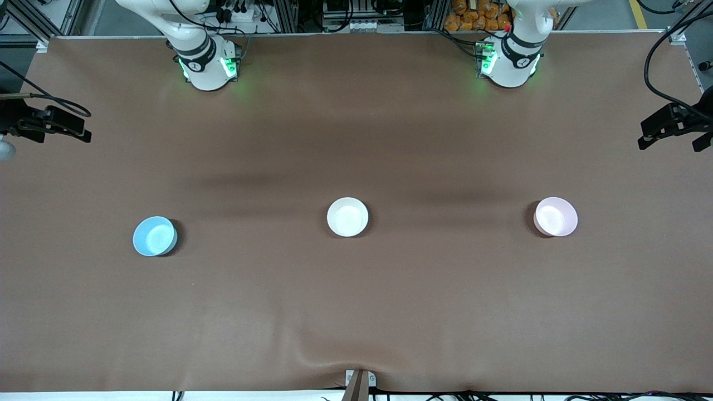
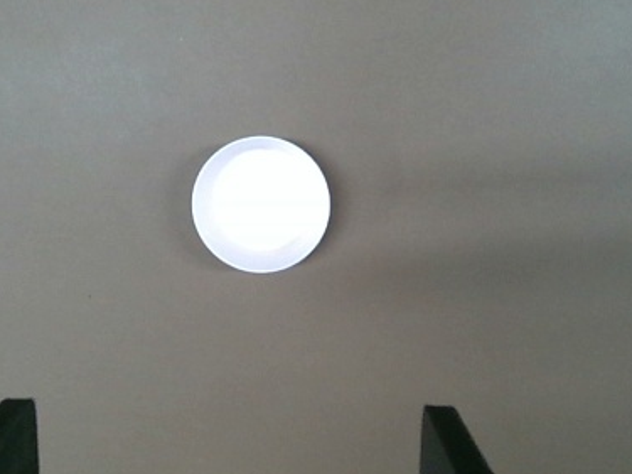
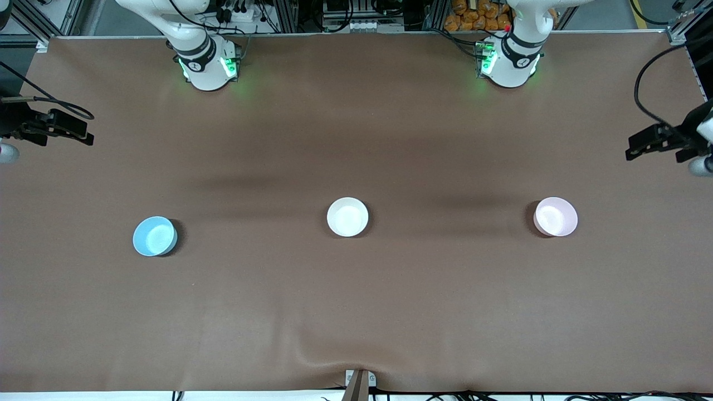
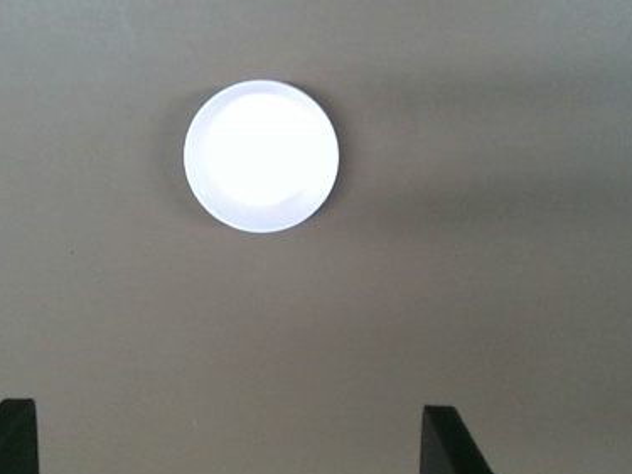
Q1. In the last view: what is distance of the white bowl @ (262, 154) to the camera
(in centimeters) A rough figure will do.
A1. 54 centimetres

